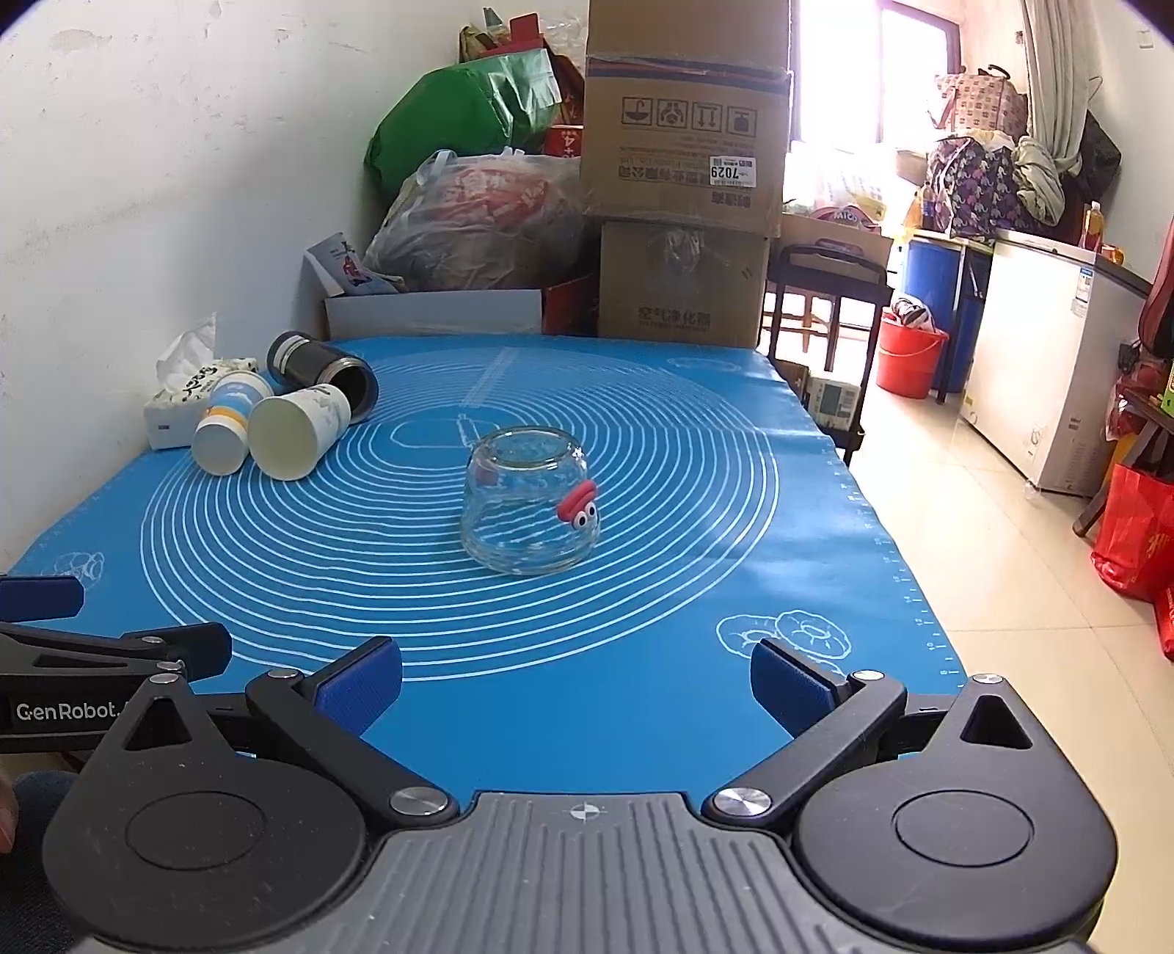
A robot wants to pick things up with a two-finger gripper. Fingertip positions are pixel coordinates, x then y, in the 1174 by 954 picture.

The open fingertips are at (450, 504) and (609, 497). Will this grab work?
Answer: Yes

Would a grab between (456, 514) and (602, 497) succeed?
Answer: Yes

